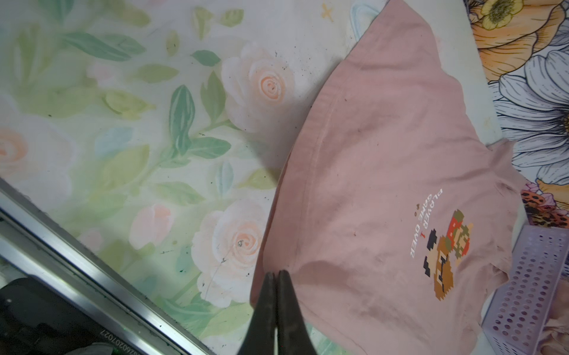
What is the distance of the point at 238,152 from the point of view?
228 mm

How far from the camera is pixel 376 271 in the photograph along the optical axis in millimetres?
277

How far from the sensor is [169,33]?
19.7 cm

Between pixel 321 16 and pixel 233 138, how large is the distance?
0.199 metres

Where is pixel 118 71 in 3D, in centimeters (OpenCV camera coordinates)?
(-14.4, -8.4, 18.1)

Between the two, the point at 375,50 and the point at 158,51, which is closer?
the point at 158,51

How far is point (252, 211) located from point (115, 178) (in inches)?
5.32

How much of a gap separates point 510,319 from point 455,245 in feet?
0.833

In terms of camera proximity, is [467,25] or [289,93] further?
[467,25]

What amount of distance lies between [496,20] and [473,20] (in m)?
0.036

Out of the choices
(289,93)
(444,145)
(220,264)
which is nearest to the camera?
(220,264)

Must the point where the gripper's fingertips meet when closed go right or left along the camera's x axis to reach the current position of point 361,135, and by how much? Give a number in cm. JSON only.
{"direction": "right", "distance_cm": 11.7}

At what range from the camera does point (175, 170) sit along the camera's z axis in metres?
0.202

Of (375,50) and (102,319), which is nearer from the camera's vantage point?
(102,319)

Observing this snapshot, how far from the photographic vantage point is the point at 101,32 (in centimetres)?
17.6

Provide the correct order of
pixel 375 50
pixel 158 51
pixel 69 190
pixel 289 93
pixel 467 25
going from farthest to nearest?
1. pixel 467 25
2. pixel 375 50
3. pixel 289 93
4. pixel 158 51
5. pixel 69 190

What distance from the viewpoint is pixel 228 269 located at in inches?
8.96

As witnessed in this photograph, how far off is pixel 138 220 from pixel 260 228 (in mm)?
124

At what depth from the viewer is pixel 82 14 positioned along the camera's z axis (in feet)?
0.558

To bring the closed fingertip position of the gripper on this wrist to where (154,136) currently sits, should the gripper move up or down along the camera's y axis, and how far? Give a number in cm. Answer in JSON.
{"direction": "up", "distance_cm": 8.2}

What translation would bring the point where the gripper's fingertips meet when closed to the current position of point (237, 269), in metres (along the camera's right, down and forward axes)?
(-0.045, 0.056, 0.137)

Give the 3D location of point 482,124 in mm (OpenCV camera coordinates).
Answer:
(463, -97, 450)

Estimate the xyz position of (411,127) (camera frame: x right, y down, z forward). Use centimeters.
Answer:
(22.0, -6.7, 32.7)

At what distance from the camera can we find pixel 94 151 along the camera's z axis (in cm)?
17.6

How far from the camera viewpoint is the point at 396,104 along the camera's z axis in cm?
31.1

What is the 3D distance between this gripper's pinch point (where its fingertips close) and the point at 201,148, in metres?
0.159

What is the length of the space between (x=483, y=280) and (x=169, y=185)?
67.0 centimetres
